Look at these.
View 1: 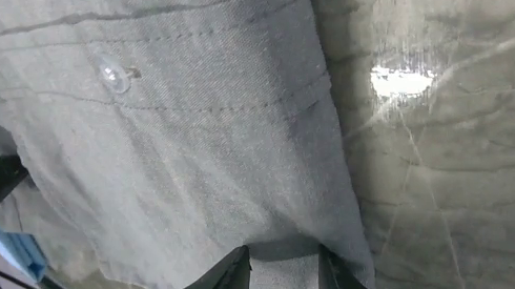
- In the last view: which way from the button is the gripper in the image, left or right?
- Right
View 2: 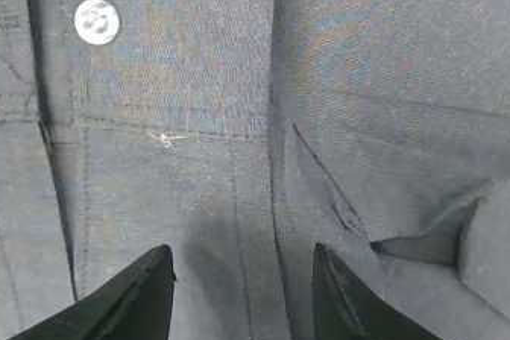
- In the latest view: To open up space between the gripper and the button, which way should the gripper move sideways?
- Right
